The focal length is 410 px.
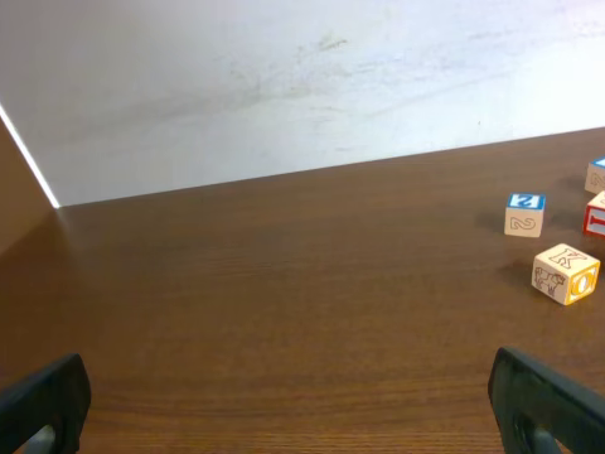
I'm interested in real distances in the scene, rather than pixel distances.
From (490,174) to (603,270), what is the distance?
0.660 ft

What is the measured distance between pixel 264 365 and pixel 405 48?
1.418 feet

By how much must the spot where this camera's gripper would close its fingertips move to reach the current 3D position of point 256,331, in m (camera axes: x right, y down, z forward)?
(-0.037, 0.056, 0.258)

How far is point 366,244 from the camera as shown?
1.429ft

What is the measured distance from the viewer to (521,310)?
1.043 ft

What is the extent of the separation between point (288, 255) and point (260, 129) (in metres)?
0.25

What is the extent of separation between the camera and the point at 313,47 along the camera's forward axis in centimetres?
54.1

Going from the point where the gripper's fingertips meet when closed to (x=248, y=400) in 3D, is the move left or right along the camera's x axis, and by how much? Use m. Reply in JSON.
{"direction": "left", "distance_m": 0.035}

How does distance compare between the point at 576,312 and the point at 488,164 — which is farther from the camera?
the point at 488,164

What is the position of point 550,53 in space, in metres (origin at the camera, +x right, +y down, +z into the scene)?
(0.312, -0.219, 0.519)

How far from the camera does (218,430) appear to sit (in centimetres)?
27.6

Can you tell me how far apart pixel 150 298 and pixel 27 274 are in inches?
8.87

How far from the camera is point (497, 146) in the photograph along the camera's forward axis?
0.58 m

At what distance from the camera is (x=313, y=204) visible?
53.2 centimetres

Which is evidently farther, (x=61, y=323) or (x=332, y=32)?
(x=332, y=32)

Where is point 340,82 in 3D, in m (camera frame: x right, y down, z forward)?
(0.052, -0.198, 0.563)

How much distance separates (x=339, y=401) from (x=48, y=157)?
2.096 ft

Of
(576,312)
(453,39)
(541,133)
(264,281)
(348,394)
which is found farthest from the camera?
(541,133)

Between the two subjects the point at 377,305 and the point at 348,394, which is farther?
the point at 377,305

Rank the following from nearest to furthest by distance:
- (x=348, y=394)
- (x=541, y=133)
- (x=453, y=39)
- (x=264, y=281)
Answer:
(x=348, y=394), (x=264, y=281), (x=453, y=39), (x=541, y=133)

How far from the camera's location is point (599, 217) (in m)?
0.36

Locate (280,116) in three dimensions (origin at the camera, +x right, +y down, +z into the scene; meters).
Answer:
(-0.032, -0.160, 0.596)

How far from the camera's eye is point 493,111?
564mm

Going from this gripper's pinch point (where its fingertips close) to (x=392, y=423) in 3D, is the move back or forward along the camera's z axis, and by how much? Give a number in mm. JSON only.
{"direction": "forward", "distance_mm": 163}

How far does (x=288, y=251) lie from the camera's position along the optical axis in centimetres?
45.2

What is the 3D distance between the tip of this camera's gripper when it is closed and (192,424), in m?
0.23

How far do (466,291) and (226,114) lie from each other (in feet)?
1.38
